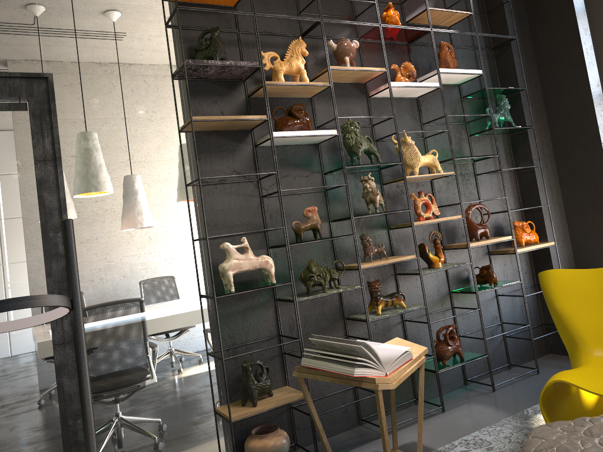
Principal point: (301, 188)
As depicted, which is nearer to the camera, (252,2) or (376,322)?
(252,2)

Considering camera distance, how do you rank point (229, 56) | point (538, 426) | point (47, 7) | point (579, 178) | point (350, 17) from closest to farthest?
point (538, 426), point (47, 7), point (229, 56), point (350, 17), point (579, 178)

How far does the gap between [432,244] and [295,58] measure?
69.8 inches

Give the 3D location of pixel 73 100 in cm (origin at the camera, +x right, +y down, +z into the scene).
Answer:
(-131, -51, 300)

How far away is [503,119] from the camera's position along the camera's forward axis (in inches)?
174

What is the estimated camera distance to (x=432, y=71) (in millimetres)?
4327

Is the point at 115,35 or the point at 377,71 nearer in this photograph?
the point at 115,35

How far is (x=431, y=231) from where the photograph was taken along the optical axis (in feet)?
13.3

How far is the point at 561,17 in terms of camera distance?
447cm

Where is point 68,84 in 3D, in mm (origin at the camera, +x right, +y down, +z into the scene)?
(-1344, -598, 2999)

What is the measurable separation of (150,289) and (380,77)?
2.32 meters

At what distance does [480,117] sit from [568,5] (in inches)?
46.2

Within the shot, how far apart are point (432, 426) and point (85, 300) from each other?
7.41 feet

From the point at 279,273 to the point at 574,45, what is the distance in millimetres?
3180

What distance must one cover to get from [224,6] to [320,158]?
121 centimetres

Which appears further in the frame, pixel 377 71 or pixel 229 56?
pixel 377 71

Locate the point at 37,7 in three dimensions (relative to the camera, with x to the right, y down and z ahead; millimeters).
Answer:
(-2599, -1781, 5125)

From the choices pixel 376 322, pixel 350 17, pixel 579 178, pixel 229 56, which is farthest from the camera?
pixel 579 178

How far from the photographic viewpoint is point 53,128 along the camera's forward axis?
2.91 m

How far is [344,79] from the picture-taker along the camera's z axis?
149 inches

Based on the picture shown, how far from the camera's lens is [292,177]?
354cm

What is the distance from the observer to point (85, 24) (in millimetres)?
3093

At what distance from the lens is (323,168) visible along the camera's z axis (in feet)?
12.0
